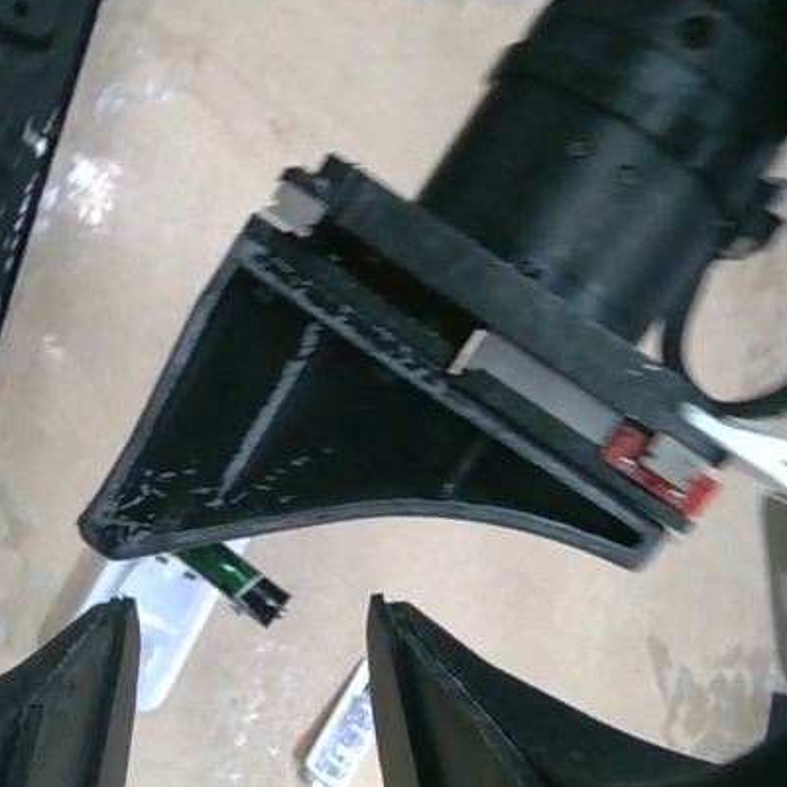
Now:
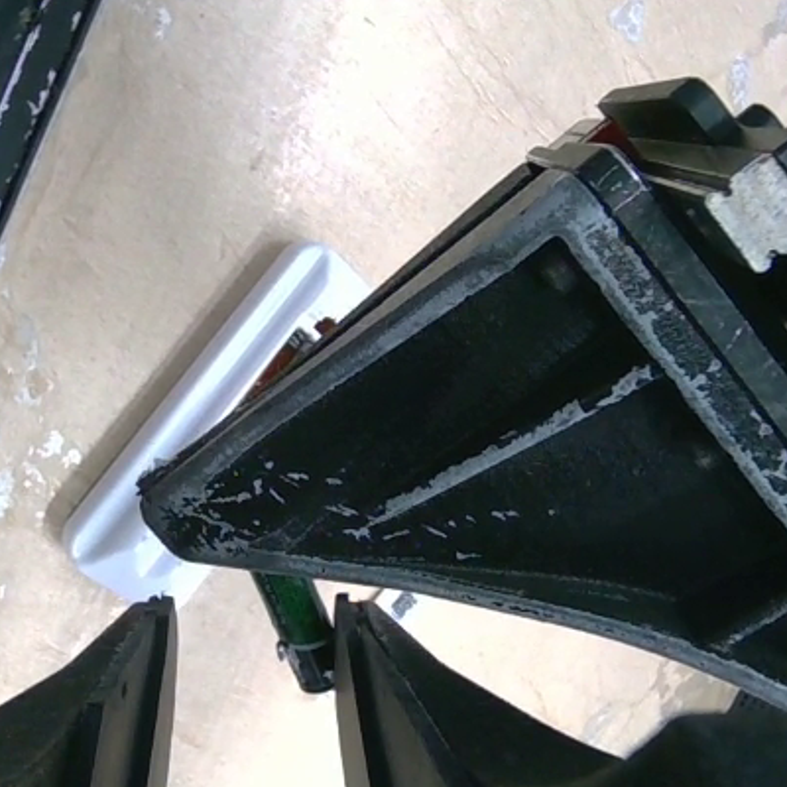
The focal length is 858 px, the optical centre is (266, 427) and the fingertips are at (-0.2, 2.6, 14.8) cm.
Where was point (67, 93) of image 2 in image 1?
[11, 312]
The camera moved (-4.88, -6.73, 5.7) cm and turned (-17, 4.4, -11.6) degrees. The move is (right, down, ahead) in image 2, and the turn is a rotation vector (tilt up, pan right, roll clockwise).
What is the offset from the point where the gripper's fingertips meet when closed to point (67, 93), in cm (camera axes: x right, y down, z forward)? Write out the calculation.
Same point in image 1: (11, 312)
Lens distortion: small
With the camera's turn undone = (11, 312) rotated by (17, -4.4, 11.6) degrees = (-32, -37)
Parallax in y = -37 − 93 = -130 px
Pixels from centre = -37 − 427 = -464 px
Depth = (focal length × move down − pixels from centre × move ahead) / parallax = (858 × (-6.73) − (-464) × 5.7) / (-130) = (-5774.34 − (-2644.8)) / (-130) = -3129.54 / (-130) = 24.1 cm
Right of the camera = (x − centre x) × depth / focal length = (67 − 266) × 24.1 / 858 = -5.6 cm
Down from the camera = (y − centre y) × depth / focal length = (93 − 427) × 24.1 / 858 = -9.4 cm
From the fingertips = (right, down, depth) − fingertips = (-5.6, -9.4, 24.1) − (-0.2, 2.6, 14.8) = (-5.4, -12.0, 9.3) cm
If I closed now, would that point be between the fingertips? no
